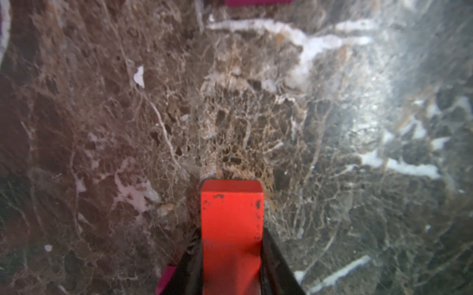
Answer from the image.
The red building block at column 231, row 225 is the target. How far do I shift sideways and vertically to align? Give it in millimeters.
1 mm left, 20 mm up.

